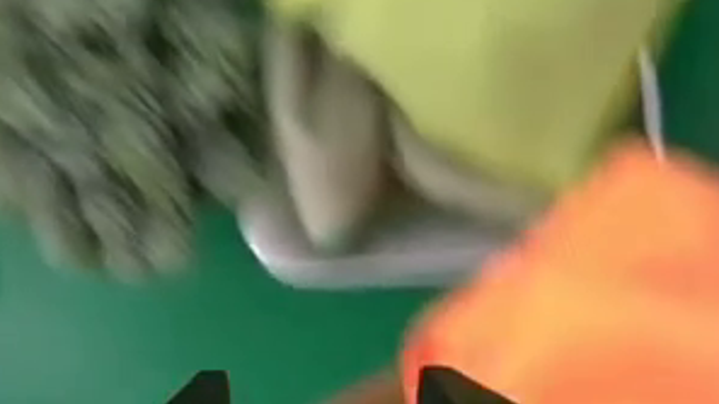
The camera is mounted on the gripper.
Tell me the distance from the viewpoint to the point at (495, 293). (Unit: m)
~0.244 meters
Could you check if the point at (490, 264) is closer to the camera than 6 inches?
no
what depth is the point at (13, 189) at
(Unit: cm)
~29.2 centimeters
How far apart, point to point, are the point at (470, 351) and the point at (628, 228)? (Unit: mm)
~58 millimeters
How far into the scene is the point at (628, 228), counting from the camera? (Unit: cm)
~22.4 centimeters
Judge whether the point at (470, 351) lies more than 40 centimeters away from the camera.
no
